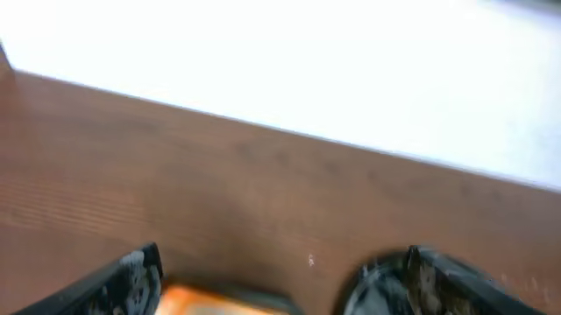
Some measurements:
depth from camera for the spot at pixel [477, 174]
(Unit: cm) Just the number. Answer: 72.6
depth from camera for the spot at pixel [272, 108]
(Unit: cm) Just the number. Answer: 64.6
depth from camera for the spot at pixel [98, 173]
(Unit: cm) Just the number. Answer: 46.7
depth from camera for the spot at pixel [224, 24]
(Unit: cm) Just the number. Answer: 53.7
depth from camera for the spot at pixel [416, 22]
(Unit: cm) Just the number. Answer: 51.6
depth from camera for the spot at pixel [158, 133]
(Unit: cm) Just the number. Answer: 57.1
